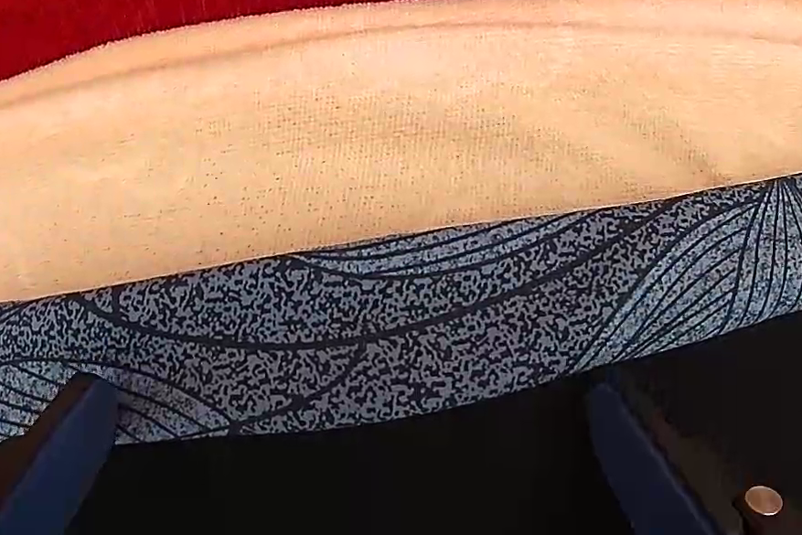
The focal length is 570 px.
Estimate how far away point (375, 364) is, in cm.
12.5
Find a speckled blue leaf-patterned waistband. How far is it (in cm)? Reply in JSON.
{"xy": [342, 332], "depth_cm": 12.5}
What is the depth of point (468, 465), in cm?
12.0
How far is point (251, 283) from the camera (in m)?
0.126
